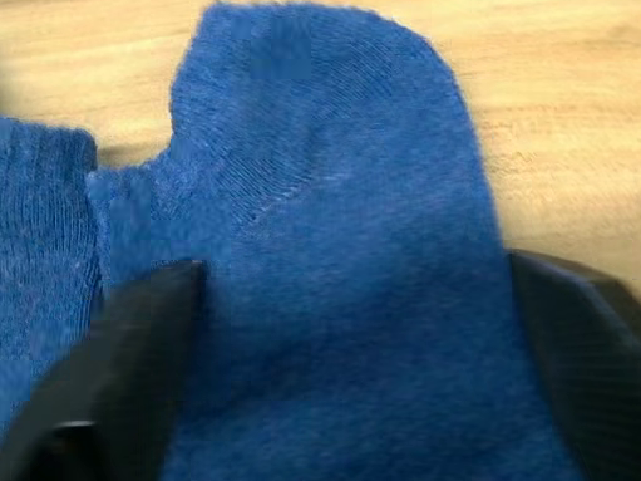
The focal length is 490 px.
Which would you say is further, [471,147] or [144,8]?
[144,8]

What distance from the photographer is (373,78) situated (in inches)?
4.50

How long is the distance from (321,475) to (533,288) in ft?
0.164

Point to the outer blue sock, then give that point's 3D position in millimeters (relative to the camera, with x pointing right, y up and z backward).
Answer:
[324,246], at (1, -1, -98)

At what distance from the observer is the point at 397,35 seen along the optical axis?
11.7 centimetres

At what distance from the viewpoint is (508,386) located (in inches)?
3.59

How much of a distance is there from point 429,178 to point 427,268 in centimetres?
1.9

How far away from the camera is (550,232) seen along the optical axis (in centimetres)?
11.6

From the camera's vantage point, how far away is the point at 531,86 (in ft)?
0.430

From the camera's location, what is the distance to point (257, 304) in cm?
9.6

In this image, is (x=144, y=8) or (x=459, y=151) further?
(x=144, y=8)

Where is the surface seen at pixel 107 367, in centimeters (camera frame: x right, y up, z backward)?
(-2.8, -1.7, -6.5)

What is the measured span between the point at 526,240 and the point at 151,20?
12.7 centimetres

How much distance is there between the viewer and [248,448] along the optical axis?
88 millimetres

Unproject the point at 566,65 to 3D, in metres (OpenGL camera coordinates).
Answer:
(0.068, 0.048, -0.133)

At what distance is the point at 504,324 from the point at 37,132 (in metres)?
0.105

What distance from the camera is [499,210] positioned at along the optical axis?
4.59 inches
